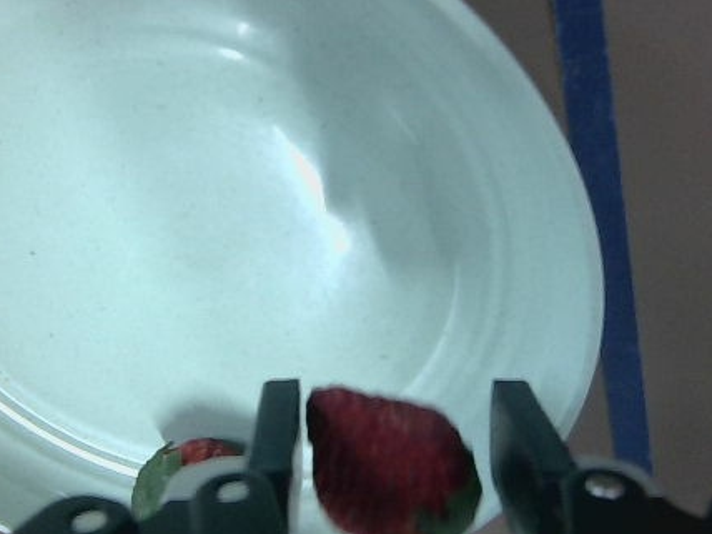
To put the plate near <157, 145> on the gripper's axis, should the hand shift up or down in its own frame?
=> up
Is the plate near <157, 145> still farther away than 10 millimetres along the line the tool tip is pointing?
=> yes
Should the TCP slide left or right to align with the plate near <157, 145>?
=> left
